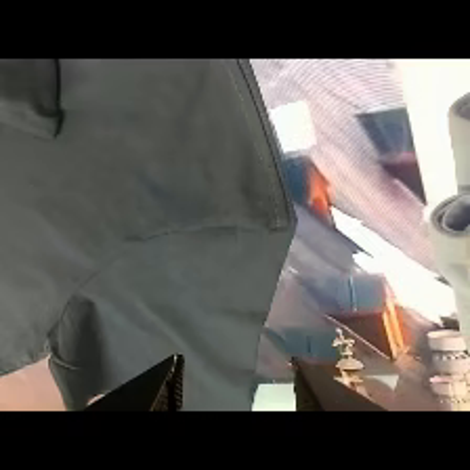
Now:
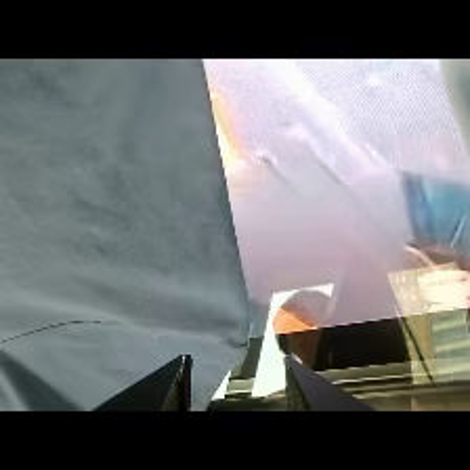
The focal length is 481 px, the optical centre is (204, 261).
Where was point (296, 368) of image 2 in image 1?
on the gripper
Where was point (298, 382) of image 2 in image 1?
on the gripper
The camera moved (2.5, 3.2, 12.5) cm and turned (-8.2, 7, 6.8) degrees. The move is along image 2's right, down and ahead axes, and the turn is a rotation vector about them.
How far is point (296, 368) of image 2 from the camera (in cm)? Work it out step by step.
Same point in image 1: it moves with the camera, so can't triangulate
Depth by eye ≈ 18.0 cm
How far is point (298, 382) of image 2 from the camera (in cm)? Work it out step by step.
Same point in image 1: it moves with the camera, so can't triangulate
Depth by eye ≈ 16.7 cm
